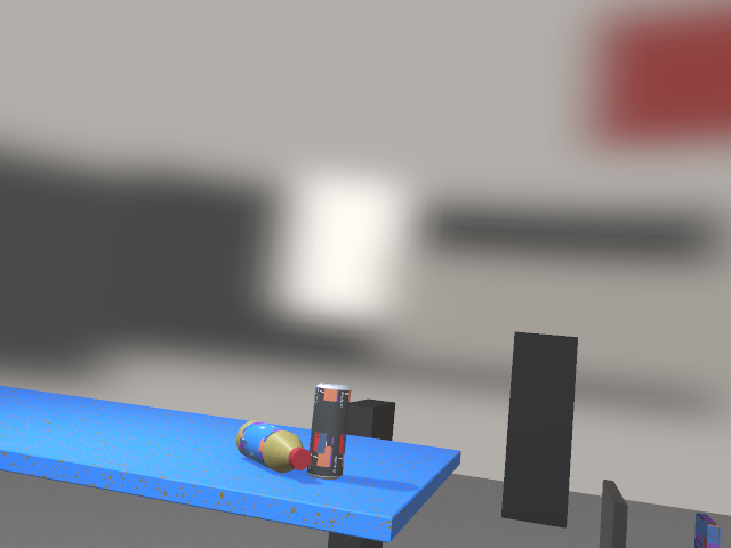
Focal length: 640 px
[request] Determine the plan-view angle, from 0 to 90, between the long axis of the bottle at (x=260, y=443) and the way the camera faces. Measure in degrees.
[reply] 33 degrees
